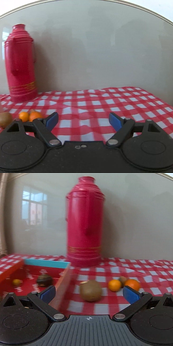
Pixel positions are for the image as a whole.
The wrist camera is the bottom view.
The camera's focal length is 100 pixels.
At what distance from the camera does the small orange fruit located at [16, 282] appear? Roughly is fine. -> approximately 237 millimetres
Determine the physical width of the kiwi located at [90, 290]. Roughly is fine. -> approximately 50 millimetres
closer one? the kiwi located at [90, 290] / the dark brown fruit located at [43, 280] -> the kiwi
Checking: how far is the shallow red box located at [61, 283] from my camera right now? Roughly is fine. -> approximately 208 millimetres
